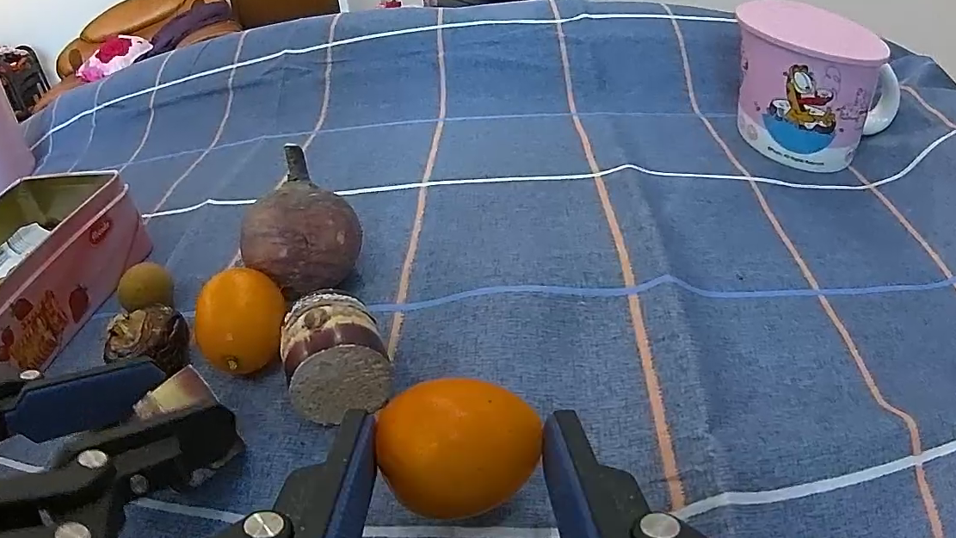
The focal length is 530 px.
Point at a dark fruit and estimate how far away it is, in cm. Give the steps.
Position in the image: (299, 236)
Endpoints: (262, 198), (353, 267)
Size in pixels = √((353 − 262)² + (267 − 198)²) = 114 px
True size ≈ 4.5 cm
Depth = focal length × true size ÷ size in pixels = 530 × 4.5 ÷ 114 = 20.9 cm
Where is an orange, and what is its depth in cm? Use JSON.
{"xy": [457, 446], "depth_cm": 10.9}
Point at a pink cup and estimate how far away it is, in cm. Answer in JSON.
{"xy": [816, 69], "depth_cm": 21.9}
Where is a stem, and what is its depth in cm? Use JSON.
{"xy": [294, 154], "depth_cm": 20.6}
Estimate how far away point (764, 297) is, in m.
0.186
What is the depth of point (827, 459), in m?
0.125
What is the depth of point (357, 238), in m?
0.207
